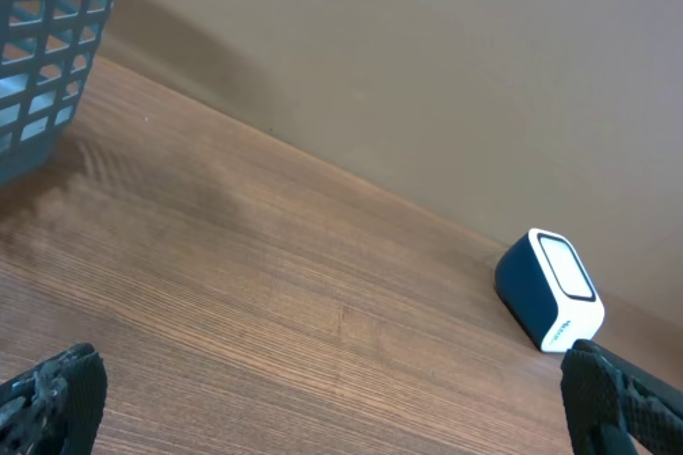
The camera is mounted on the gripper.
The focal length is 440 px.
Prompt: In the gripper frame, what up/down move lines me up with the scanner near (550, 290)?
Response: down: 209 mm

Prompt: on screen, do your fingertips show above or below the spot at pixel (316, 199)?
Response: below

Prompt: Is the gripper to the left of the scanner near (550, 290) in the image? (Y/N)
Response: Y

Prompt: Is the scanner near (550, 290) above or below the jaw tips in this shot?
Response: above

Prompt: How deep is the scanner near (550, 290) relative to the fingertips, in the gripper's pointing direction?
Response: approximately 312 mm

